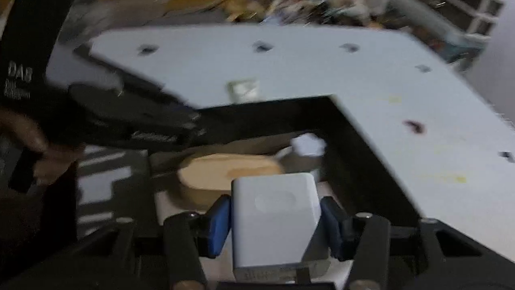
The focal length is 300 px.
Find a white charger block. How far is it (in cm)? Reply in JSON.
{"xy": [275, 223], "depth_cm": 11.7}
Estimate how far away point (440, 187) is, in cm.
31.7
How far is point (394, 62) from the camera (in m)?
0.537
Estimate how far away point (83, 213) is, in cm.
21.0
